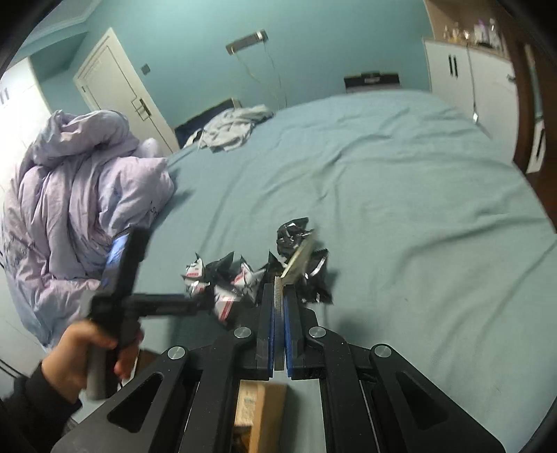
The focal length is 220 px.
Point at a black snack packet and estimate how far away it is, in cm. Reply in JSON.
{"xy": [291, 233], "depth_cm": 31.4}
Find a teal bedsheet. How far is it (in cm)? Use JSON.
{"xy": [439, 239], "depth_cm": 23.8}
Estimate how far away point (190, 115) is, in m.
1.693
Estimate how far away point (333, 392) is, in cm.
4.9
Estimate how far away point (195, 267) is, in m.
0.334
